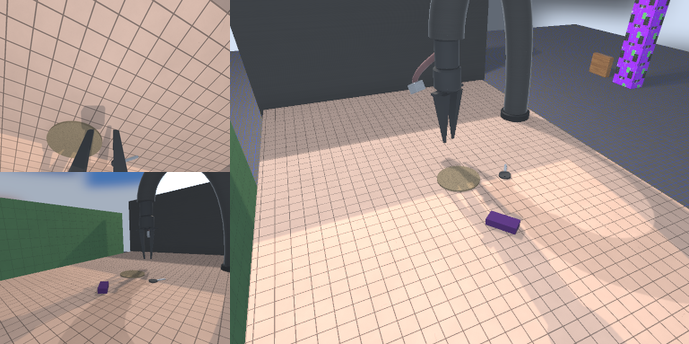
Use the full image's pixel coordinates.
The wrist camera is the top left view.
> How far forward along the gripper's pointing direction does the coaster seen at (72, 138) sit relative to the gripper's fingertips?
To be level with the coaster seen at (72, 138), the gripper must still advance 4.2 centimeters.
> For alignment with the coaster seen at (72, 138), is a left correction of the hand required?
Yes.
